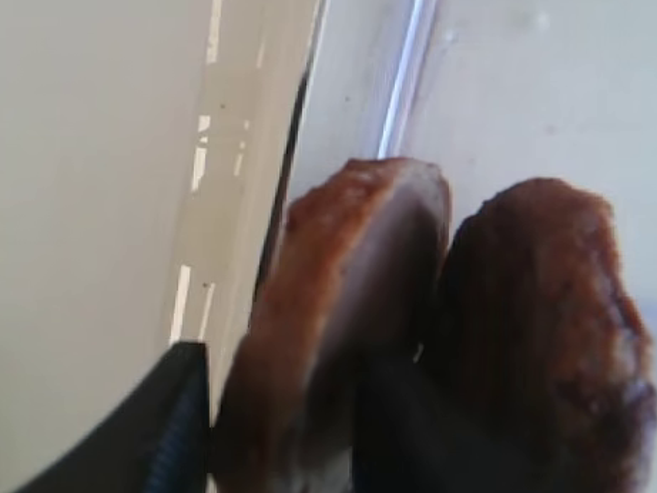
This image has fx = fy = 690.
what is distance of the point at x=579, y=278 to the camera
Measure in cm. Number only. 11.5
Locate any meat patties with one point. x=337, y=284
